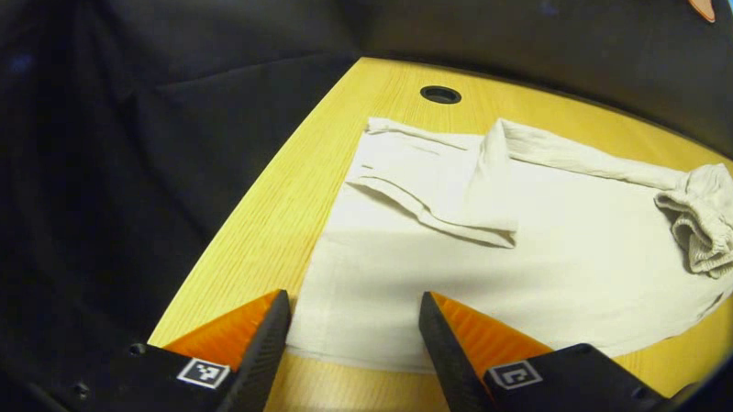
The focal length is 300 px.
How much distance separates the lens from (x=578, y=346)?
7.3cm

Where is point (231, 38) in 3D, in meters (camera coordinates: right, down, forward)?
(-0.206, -0.285, 0.342)

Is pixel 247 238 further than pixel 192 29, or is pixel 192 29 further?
pixel 192 29

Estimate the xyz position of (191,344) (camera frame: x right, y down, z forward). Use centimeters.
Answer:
(-6.6, 6.3, 8.7)

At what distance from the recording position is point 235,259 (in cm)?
17.8

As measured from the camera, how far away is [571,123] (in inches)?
12.57

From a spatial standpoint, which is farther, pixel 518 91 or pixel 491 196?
pixel 518 91

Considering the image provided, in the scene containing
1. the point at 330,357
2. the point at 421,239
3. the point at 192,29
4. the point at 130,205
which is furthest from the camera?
the point at 130,205

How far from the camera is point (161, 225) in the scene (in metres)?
0.489

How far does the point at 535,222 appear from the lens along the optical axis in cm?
19.5

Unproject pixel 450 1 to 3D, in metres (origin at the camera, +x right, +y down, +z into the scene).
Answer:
(0.122, -0.318, 0.301)

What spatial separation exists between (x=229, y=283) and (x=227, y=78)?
38.8 centimetres

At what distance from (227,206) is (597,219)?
60.4cm

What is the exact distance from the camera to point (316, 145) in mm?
270

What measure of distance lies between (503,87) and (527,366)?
0.437 metres

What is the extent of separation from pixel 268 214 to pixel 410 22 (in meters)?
0.372

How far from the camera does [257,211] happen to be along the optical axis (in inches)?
8.21

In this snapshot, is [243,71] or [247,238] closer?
[247,238]

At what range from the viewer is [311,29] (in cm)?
36.5

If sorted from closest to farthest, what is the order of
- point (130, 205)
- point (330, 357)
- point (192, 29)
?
point (330, 357)
point (192, 29)
point (130, 205)

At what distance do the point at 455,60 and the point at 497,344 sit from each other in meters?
0.448

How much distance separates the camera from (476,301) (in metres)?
0.157

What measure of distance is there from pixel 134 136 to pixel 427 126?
497mm
